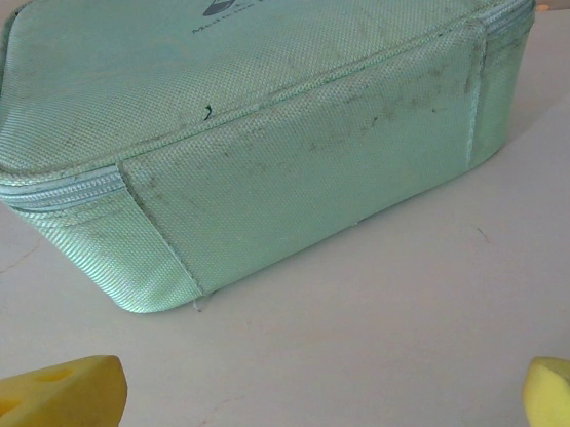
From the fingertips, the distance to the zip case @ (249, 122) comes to 0.11 m.
